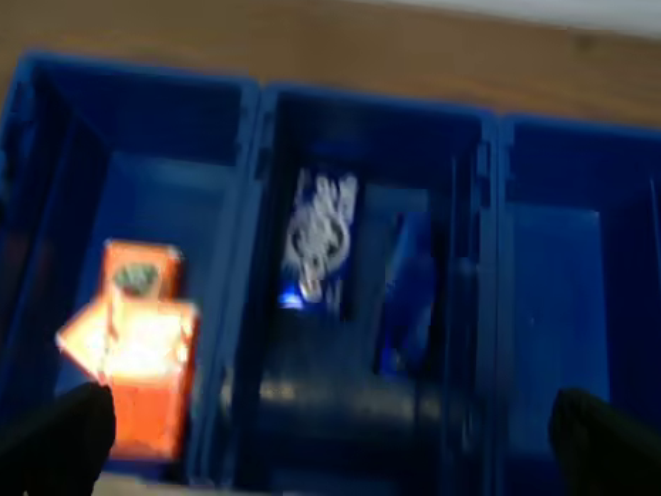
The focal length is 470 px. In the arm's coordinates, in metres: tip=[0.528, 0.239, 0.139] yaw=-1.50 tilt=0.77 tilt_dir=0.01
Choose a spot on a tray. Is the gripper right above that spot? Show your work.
Tray: at (496, 198)
Going straight down, the gripper lands at: (323, 379)
Gap right in the image: about 0.065 m
Gap up in the image: about 0.072 m
Image right, in the arm's axes = (cos(yaw), sin(yaw)) = (cos(-1.50), sin(-1.50)) = (0.071, -0.997)
Image up, in the arm's axes = (-sin(yaw), cos(yaw)) = (0.997, 0.071)
Move = gap right * image right + gap up * image up = 0.065 * (0.071, -0.997) + 0.072 * (0.997, 0.071) = (0.076, -0.060) m
New position = tip + move = (0.528, 0.239) + (0.076, -0.060) = (0.604, 0.179) m
Length of the move = sqrt(0.076^2 + (-0.060)^2) = 0.097 m
Lined up (within 0.02 m)? 0.097 >= 0.02, so no
